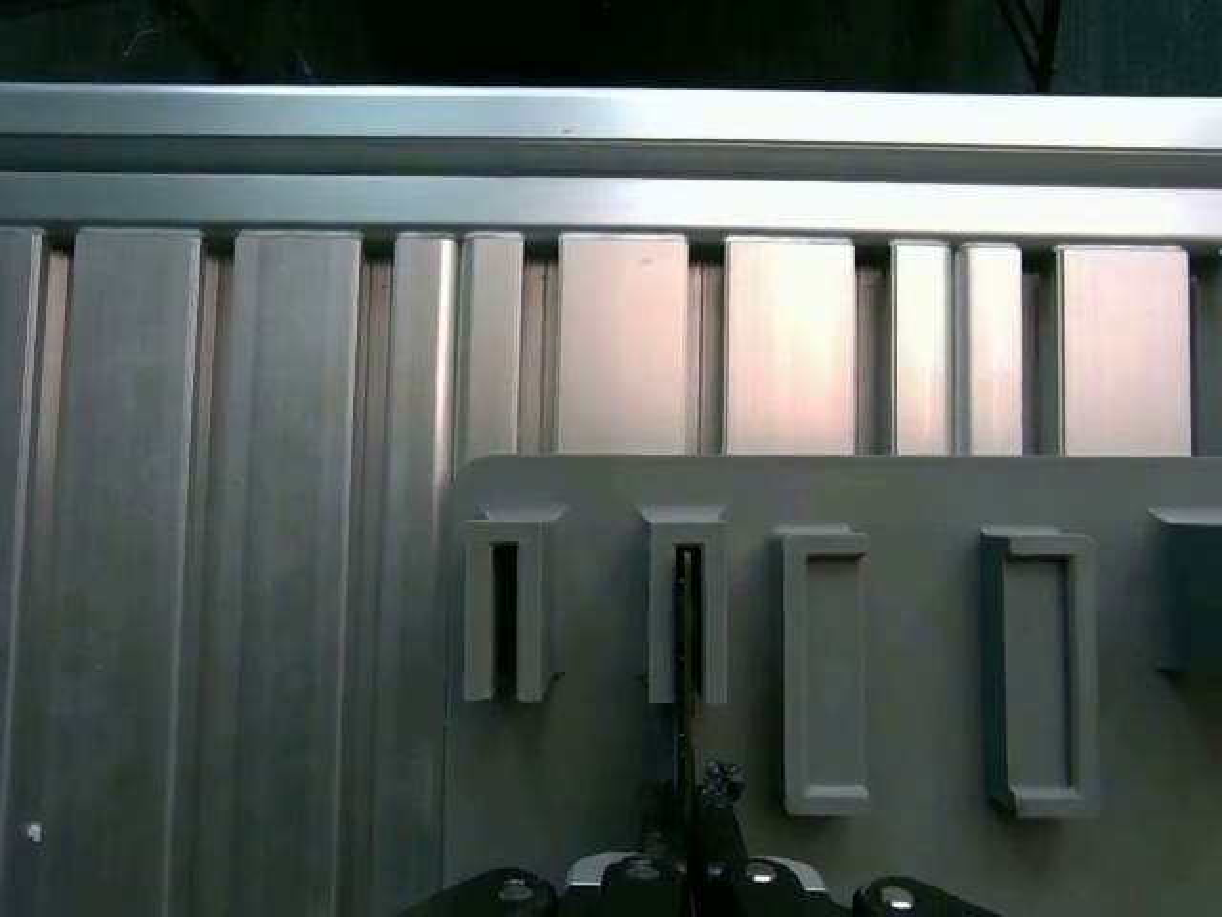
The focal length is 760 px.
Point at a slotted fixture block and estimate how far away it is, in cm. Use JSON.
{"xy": [1037, 591], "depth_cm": 16.2}
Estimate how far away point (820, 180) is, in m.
0.181
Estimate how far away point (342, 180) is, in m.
0.180
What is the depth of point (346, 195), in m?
0.180
